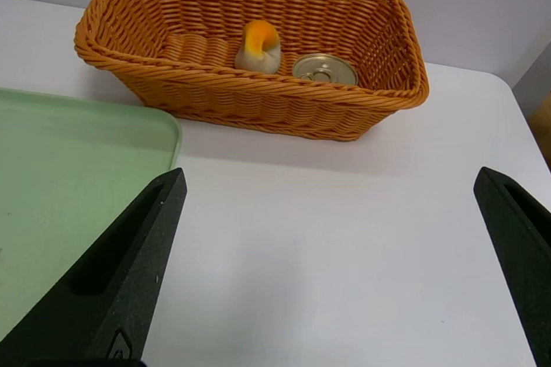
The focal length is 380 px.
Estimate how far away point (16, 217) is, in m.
0.290
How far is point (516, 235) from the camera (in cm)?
9.8
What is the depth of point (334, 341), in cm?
27.6
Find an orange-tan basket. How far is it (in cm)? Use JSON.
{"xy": [159, 29], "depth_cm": 41.7}
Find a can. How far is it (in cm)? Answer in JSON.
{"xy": [320, 67], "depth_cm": 38.6}
